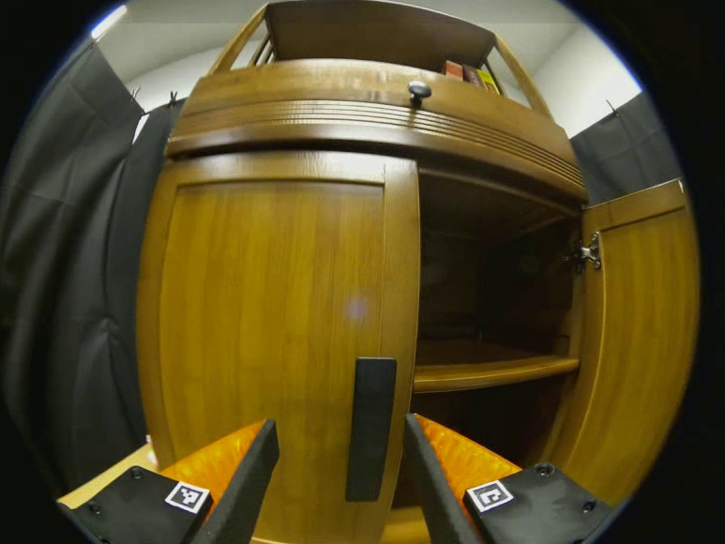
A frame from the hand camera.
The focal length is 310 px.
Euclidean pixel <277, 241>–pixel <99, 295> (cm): 105.5
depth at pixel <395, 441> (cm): 23.6
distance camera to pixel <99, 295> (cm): 79.1
